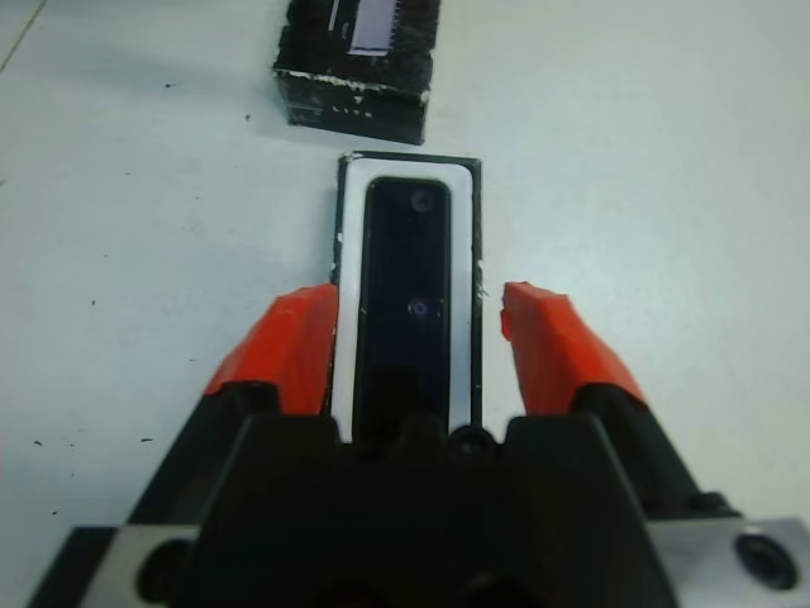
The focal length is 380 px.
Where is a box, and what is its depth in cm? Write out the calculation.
Pixel: (352, 69)
Edges: (279, 53), (431, 72)
Apparent size = √((431 − 279)² + (72 − 53)²) = 153 px
Actual size ≈ 5.2 cm
Distance from the camera = focal length × actual size / apparent size = 380 × 5.2 / 153 = 12.9 cm
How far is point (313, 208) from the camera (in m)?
0.145
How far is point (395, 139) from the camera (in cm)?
15.1
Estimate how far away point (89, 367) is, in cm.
12.8
